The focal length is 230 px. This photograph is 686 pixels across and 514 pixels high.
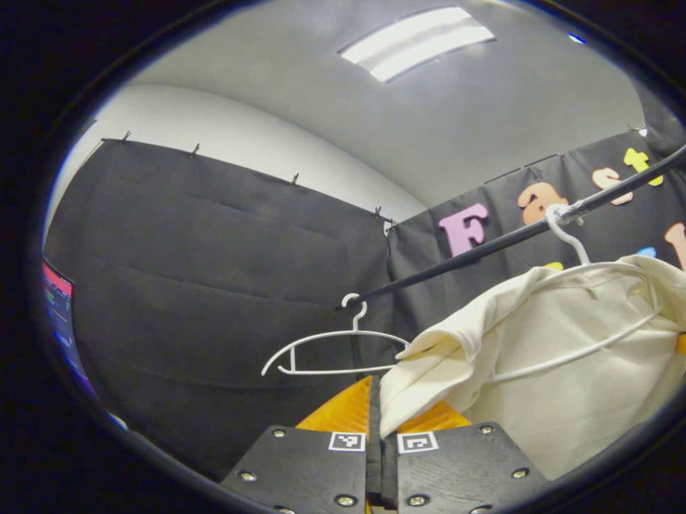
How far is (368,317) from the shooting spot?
3.266ft

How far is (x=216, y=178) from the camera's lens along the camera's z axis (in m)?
0.940

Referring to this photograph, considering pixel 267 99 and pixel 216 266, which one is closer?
pixel 216 266

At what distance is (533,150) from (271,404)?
3225 mm

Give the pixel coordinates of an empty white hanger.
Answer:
(328, 346)

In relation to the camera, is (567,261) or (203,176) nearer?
(567,261)

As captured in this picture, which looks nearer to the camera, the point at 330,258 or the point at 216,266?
the point at 216,266

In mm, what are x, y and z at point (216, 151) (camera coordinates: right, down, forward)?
(-844, -747, 1158)

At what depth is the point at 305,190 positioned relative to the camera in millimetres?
1261

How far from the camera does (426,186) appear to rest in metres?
2.559

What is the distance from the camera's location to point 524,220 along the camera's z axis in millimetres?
745

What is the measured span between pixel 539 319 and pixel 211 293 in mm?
874

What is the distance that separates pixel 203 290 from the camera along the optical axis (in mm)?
705

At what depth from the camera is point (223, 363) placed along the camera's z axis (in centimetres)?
63.1

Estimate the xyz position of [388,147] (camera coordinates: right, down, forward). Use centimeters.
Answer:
(42.9, -130.4, 210.0)

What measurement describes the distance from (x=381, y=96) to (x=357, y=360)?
2.159 m

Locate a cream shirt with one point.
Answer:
(567, 370)

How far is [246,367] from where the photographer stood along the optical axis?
0.666 m

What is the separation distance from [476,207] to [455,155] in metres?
1.512

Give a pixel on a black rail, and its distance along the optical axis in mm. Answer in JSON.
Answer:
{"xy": [498, 243], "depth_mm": 250}
